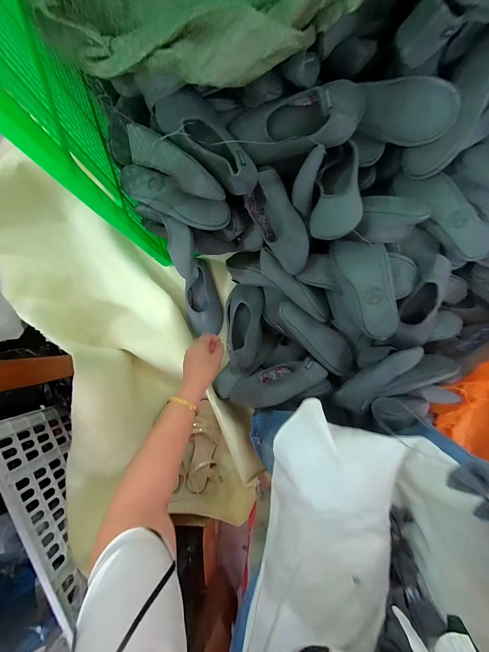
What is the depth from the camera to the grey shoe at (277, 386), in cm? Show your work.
Edge pixels: (231, 402), (324, 368)
Real size parallel to the image plane ≈ 24.1 cm
Size in pixels = √((324 - 231)² + (402 - 368)²) = 99 px
Focal length ≈ 250 px
Distance = focal length × real size / size in pixels = 250 × 24.1 / 99 = 60.9 cm
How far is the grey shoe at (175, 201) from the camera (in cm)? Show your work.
Edge pixels: (120, 175), (229, 222)
Real size parallel to the image plane ≈ 25.0 cm
Size in pixels = √((229 - 120)² + (222 - 175)²) = 119 px
Distance = focal length × real size / size in pixels = 250 × 25.0 / 119 = 52.5 cm
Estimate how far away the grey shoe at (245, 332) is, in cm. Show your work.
Edge pixels: (246, 285), (241, 369)
Real size parallel to the image plane ≈ 22.4 cm
Size in pixels = √((246 - 241)² + (369 - 285)²) = 84 px
Distance = focal length × real size / size in pixels = 250 × 22.4 / 84 = 66.7 cm
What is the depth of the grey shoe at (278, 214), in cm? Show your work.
Edge pixels: (258, 173), (306, 263)
Real size parallel to the image plane ≈ 22.1 cm
Size in pixels = √((306 - 258)² + (263 - 173)²) = 102 px
Distance = focal length × real size / size in pixels = 250 × 22.1 / 102 = 54.2 cm
